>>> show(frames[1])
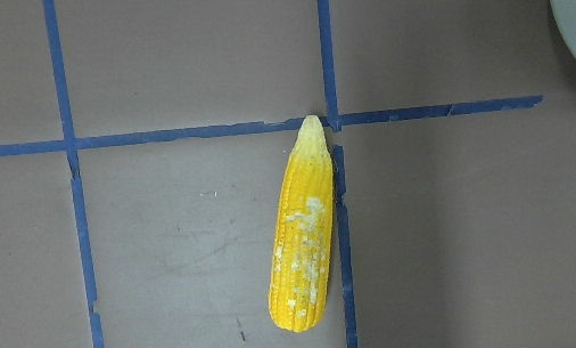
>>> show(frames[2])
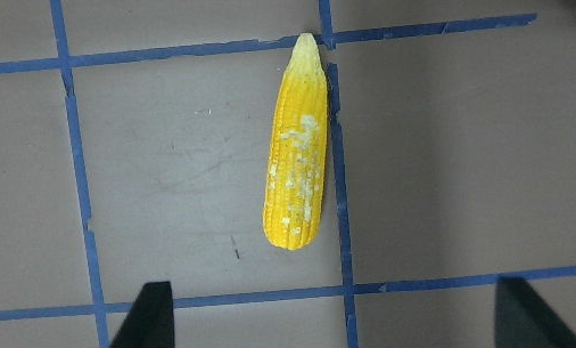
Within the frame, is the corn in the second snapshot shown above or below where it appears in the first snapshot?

above

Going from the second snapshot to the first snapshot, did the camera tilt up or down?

up

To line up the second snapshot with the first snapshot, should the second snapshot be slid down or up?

down

